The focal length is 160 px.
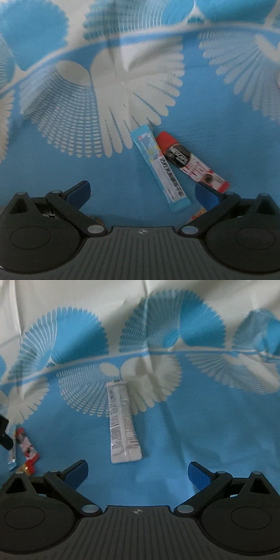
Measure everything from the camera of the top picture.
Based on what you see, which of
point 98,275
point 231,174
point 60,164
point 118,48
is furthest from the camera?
point 60,164

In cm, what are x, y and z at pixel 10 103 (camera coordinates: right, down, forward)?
(-23.0, -6.7, 21.1)

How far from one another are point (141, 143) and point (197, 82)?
0.100 m

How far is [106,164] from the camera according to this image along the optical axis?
0.629 feet

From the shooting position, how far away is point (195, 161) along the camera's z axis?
0.552ft

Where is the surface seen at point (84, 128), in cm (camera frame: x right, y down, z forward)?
(-7.3, -1.6, 20.2)

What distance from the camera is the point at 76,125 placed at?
205 mm

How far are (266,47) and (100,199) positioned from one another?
0.320 m

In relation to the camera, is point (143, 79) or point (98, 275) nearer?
point (98, 275)

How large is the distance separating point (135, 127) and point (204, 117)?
0.082 metres

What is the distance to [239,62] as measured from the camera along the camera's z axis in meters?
0.163

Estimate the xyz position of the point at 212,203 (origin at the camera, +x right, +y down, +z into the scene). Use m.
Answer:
(0.052, 0.046, 0.101)

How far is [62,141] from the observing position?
208mm

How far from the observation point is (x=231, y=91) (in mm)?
167

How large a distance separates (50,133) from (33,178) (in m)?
0.082

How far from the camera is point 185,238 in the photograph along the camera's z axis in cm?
5.3

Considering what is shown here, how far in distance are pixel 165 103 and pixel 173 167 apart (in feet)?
0.248

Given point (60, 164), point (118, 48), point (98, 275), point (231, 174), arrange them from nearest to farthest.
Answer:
point (98, 275) → point (231, 174) → point (118, 48) → point (60, 164)

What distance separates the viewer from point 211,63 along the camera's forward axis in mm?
171

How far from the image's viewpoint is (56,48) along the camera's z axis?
175 mm

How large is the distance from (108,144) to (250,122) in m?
0.177

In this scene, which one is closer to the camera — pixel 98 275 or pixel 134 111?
pixel 98 275

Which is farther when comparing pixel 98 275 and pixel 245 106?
pixel 245 106
